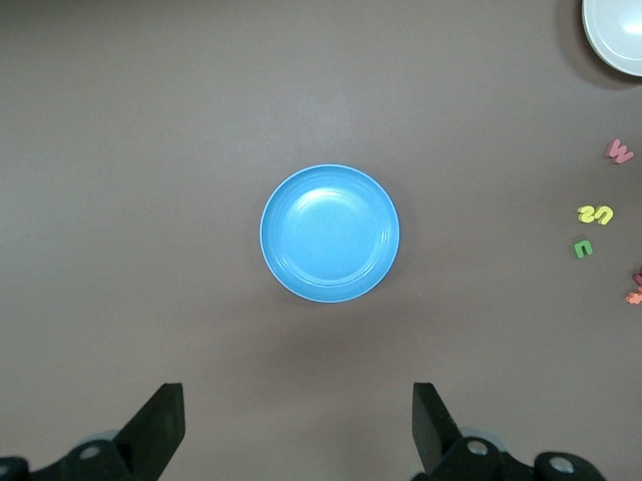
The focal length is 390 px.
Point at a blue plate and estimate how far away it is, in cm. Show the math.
Location: (328, 234)
Edges: (260, 233), (398, 233)
Size in pixels = 398 - 260 = 138 px
Actual size ≈ 19.6 cm
Distance = focal length * actual size / size in pixels = 390 * 19.6 / 138 = 55.4 cm
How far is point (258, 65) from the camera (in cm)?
53.9
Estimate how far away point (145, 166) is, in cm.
55.7
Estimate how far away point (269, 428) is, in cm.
61.6
